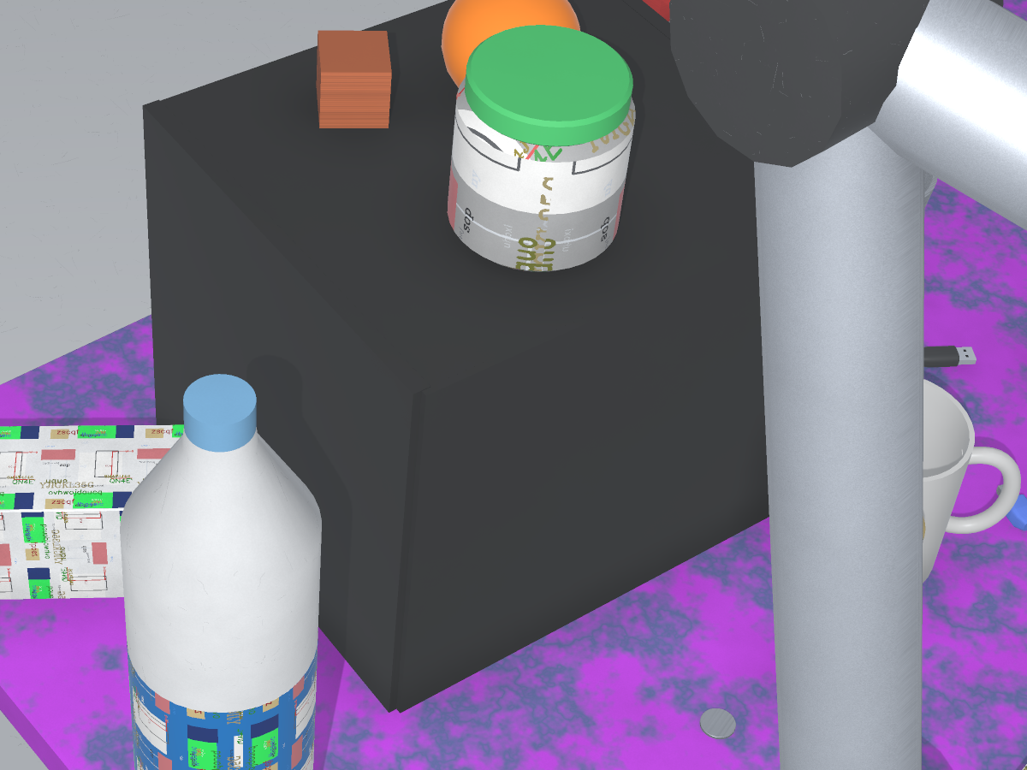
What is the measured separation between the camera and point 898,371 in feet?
2.42

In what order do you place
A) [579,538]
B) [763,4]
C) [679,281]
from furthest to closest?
1. [579,538]
2. [679,281]
3. [763,4]

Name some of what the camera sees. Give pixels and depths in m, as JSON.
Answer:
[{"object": "jar", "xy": [541, 148], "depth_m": 1.012}, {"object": "bottle", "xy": [222, 596], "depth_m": 0.919}]

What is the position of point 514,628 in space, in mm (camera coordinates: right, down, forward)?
(1, 134, 1192)

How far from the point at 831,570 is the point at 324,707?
0.46m

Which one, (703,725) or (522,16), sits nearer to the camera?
(522,16)

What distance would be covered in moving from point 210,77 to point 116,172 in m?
0.24

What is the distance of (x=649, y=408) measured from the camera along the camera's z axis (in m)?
1.13

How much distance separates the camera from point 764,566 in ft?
4.17

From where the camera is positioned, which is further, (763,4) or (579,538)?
(579,538)

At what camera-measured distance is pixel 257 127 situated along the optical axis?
113.0cm

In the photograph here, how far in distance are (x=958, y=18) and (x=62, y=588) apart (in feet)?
2.29

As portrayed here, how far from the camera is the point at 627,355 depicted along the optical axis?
1.09m

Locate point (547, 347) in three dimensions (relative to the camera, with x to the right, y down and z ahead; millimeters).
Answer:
(16, -18, 1038)

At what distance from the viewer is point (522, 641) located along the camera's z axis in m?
1.21

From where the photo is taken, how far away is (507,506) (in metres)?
1.11

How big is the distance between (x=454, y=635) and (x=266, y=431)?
5.86 inches

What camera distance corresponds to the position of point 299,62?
117.3 cm
